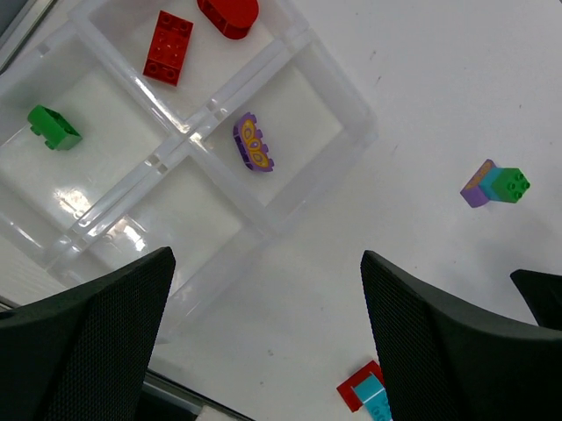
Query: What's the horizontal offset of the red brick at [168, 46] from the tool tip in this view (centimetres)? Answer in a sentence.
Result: Laterally, the red brick at [168, 46] lies away from the gripper tips by 10.3 centimetres left.
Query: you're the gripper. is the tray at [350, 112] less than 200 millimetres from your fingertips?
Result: No
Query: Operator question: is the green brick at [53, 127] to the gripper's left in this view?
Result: Yes
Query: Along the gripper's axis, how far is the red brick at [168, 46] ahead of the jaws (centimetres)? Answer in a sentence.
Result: The along-axis distance from the fingertips to the red brick at [168, 46] works out to 24.4 centimetres.
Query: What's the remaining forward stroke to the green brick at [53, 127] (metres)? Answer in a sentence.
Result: Projected onto the approach axis, the distance from the fingertips to the green brick at [53, 127] comes to 0.158 metres.
